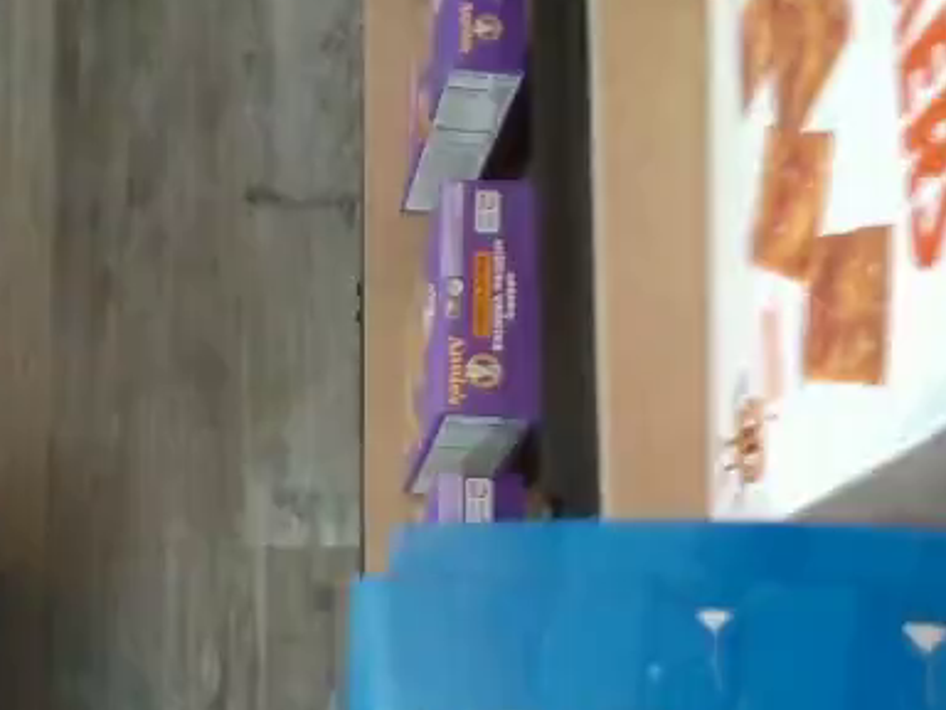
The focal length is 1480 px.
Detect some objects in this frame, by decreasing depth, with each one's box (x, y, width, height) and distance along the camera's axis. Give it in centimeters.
purple snack box: [406, 182, 134, 314], 81.4 cm
purple snack box: [424, 473, 103, 52], 80.7 cm

